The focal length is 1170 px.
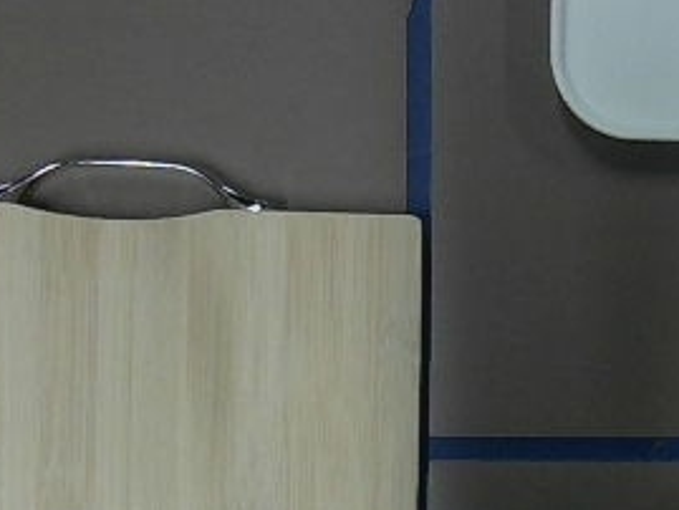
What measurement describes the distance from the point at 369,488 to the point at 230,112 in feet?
0.53

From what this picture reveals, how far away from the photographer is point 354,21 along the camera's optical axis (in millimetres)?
490

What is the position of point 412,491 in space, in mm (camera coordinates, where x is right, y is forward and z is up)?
(29, 466, -95)

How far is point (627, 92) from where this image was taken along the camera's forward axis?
476 millimetres

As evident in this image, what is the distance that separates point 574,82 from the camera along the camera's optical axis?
47.8 centimetres

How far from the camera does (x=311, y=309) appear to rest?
47.2 centimetres

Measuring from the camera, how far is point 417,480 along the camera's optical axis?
18.38 inches

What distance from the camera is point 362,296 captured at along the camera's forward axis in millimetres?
472

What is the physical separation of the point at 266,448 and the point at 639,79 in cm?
21.3

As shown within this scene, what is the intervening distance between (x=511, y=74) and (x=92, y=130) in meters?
0.17

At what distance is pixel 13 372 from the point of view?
1.570 feet

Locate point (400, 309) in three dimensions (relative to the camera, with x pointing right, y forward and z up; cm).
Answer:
(2.4, 47.1, -2.2)

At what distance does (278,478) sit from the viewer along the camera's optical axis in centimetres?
46.8

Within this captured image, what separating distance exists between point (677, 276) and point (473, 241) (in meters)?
0.09

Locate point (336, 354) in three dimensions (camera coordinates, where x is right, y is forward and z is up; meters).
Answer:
(-0.001, 0.470, -0.040)

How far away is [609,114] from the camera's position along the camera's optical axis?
1.563ft

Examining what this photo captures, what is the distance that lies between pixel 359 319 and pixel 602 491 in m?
0.12

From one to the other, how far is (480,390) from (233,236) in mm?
117
